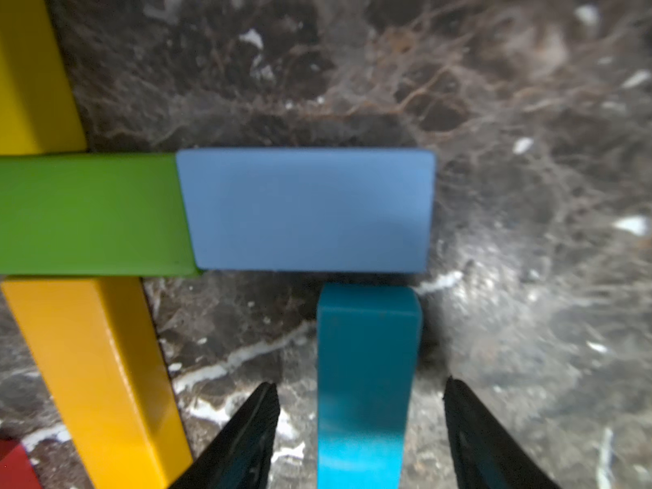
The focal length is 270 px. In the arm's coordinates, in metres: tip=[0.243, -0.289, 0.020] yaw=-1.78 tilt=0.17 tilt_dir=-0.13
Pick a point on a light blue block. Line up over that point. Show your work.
Light blue block: pixel (369, 360)
Spot straight below the gripper: (357, 392)
Gap right in the picture ≈ 0.003 m
Gap up in the picture ≈ 0.023 m
Picture right, in the arm's axes = (cos(yaw), sin(yaw)) = (cos(-1.78), sin(-1.78)) = (-0.208, -0.978)
Picture up, in the arm's axes = (-sin(yaw), cos(yaw)) = (0.978, -0.208)
Move = gap right × picture right + gap up × picture up = 0.003 × (-0.208, -0.978) + 0.023 × (0.978, -0.208) = (0.022, -0.008) m
Goal = tip + move = (0.243, -0.289) + (0.022, -0.008) = (0.265, -0.297) m
Length of the move = √(0.022² + (-0.008)²) = 0.023 m
Lined up before moving (within 0.02 m)? 0.023 ≥ 0.02, so no
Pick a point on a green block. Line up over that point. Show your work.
Green block: pixel (79, 214)
Spot straight below the gripper: (357, 392)
Gap right in the picture ≈ -0.070 m
Gap up in the picture ≈ 0.062 m
Picture right, in the arm's axes = (cos(yaw), sin(yaw)) = (cos(-1.78), sin(-1.78)) = (-0.208, -0.978)
Picture up, in the arm's axes = (-sin(yaw), cos(yaw)) = (0.978, -0.208)
Move = gap right × picture right + gap up × picture up = -0.070 × (-0.208, -0.978) + 0.062 × (0.978, -0.208) = (0.075, 0.056) m
Goal = tip + move = (0.243, -0.289) + (0.075, 0.056) = (0.318, -0.233) m
Length of the move = √(0.075² + 0.056²) = 0.094 m
Lined up before moving (within 0.02 m)? 0.094 ≥ 0.02, so no
